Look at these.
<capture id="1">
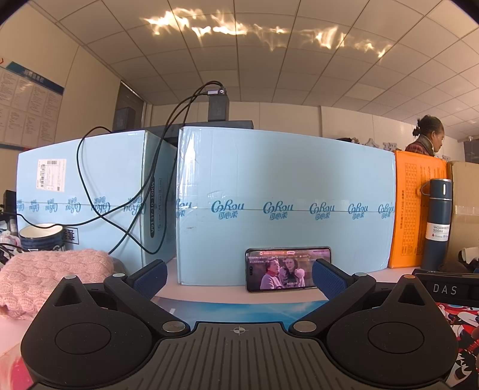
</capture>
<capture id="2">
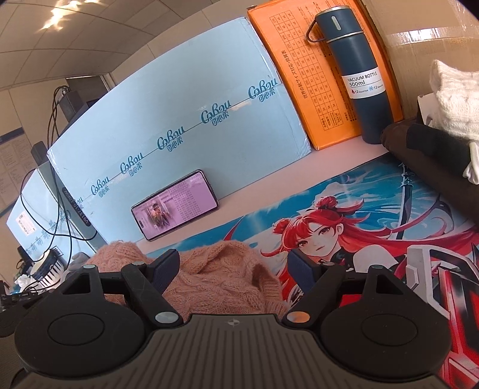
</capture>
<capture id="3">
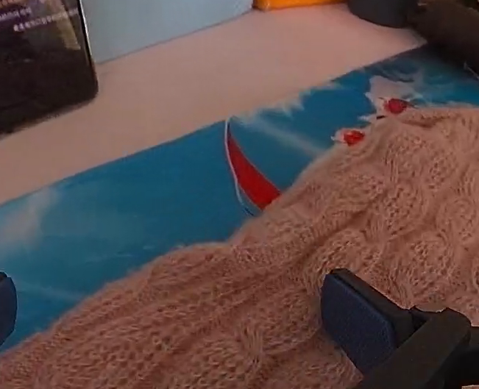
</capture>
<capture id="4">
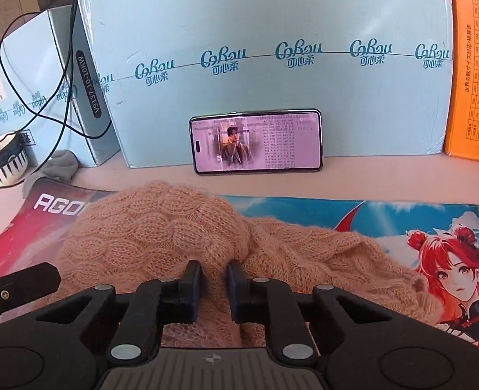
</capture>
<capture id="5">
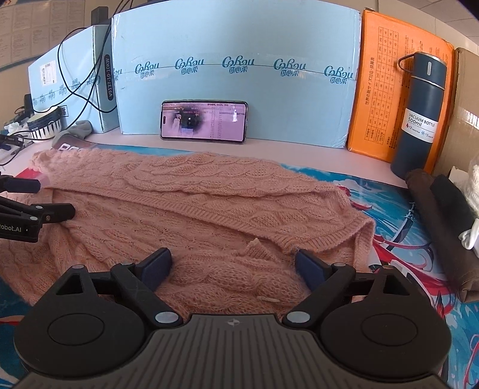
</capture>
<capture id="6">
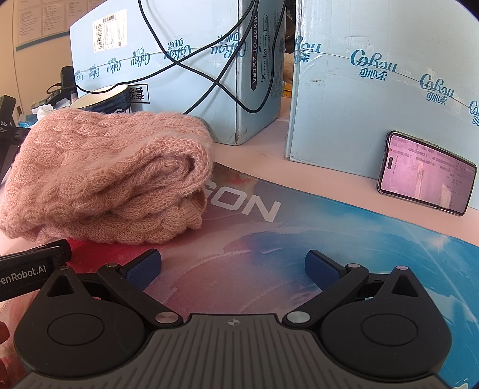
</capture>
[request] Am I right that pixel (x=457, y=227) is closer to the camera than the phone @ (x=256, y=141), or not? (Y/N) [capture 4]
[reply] Y.
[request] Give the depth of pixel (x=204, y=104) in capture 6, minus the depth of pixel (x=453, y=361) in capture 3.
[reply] 19.8 cm.
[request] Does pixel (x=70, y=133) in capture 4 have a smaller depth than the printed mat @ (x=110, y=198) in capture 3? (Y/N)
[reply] N.
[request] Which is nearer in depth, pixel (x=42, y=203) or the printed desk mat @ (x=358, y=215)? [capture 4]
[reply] The printed desk mat @ (x=358, y=215).
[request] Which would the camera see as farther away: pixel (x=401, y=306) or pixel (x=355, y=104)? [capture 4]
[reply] Pixel (x=355, y=104).
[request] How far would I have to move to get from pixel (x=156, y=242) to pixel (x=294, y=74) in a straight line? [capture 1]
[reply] 326.5 cm.
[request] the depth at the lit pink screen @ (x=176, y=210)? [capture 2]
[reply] 39.0 cm.
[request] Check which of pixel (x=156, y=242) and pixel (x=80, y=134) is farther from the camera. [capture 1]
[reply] Pixel (x=80, y=134).
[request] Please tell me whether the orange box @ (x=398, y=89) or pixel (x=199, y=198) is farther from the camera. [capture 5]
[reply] The orange box @ (x=398, y=89).
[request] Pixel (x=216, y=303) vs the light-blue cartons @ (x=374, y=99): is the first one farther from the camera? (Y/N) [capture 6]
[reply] N.
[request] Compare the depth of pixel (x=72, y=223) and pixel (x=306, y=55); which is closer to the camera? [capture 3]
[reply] Pixel (x=72, y=223).
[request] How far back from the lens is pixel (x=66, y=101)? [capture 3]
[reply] 29.0 cm.
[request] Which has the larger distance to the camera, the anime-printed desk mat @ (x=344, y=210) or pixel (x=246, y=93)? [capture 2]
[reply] Pixel (x=246, y=93).
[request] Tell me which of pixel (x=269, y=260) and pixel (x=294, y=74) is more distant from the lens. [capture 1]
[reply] Pixel (x=294, y=74).
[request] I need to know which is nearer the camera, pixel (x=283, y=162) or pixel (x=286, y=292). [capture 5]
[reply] Pixel (x=286, y=292).
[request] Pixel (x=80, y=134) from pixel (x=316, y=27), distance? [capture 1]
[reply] 296.4 cm.
